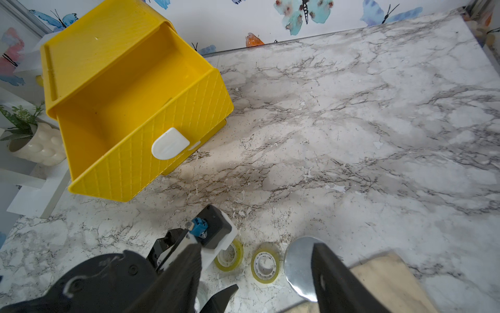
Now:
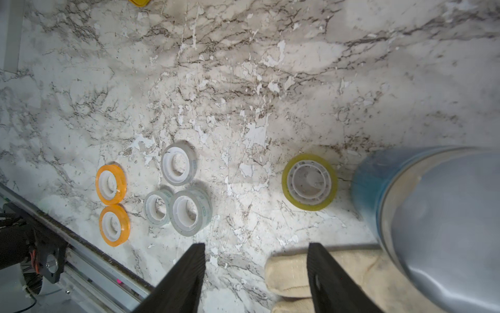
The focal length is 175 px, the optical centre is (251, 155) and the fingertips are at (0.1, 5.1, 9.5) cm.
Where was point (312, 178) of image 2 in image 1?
[268, 263]
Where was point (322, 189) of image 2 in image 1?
[273, 269]
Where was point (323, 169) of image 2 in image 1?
[271, 256]
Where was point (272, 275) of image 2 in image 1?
out of view
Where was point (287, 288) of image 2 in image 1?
out of view
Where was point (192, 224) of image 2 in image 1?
out of view
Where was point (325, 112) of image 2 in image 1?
[268, 223]
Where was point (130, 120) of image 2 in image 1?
[148, 244]
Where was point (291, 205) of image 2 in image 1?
[259, 283]
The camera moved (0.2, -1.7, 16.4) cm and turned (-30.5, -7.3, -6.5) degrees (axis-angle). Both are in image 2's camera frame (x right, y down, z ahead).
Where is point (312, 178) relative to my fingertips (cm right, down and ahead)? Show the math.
In image 1: (268, 263)
Lens distortion: small, but non-square pixels can throw off triangulation
Estimated depth ~ 16.2 cm
Right of the camera = (x - centre x) * depth / focal length = (312 - 251) * 16.2 / 175 = 5.6 cm
Down from the camera = (y - centre y) * depth / focal length = (178 - 155) * 16.2 / 175 = 2.1 cm
Offset = (right, down, depth) - fingertips = (5.6, 2.1, 16.2) - (0.1, 5.1, 9.5) = (5.5, -3.0, 6.7) cm
Would closing now pinch that exact spot? no
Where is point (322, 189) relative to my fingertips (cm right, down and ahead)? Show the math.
In image 1: (273, 269)
Lens distortion: small
With the camera's turn undone = (273, 269) rotated by (30.5, 7.3, 6.5) degrees = (285, 166)
Disparity in x = 285 - 322 = -37 px
Pixels from centre = 285 - 251 = 34 px
Depth = (focal length * move right - pixels from centre * move ahead) / disparity = (175 * 0.2 - 34 * 16.4) / (-37) = (35 - 557.6) / (-37) = -522.6 / (-37) = 14.1 cm
Right of the camera = (x - centre x) * depth / focal length = (322 - 251) * 14.1 / 175 = 5.7 cm
Down from the camera = (y - centre y) * depth / focal length = (189 - 155) * 14.1 / 175 = 2.7 cm
Offset = (right, down, depth) - fingertips = (5.7, 2.7, 14.1) - (0.1, 5.1, 9.5) = (5.6, -2.4, 4.6) cm
Would closing now pinch that exact spot? no
